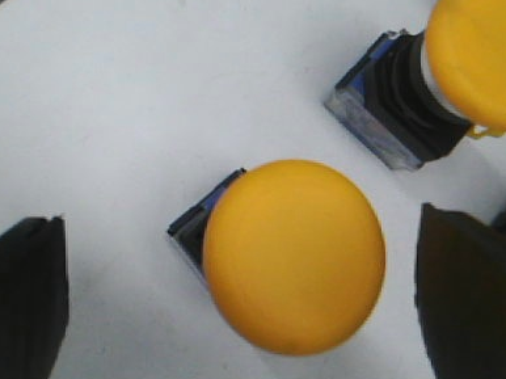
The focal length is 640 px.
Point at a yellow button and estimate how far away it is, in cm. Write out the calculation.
Pixel: (294, 261)
Opposite edges: (294, 160), (294, 354)
Size in the image = 354 - 160 = 194 px
Real size ≈ 3.8 cm
Distance from the camera = focal length * real size / size in the image = 640 * 3.8 / 194 = 12.5 cm
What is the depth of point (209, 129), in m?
0.210
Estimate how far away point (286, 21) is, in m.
0.223
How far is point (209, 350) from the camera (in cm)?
19.6
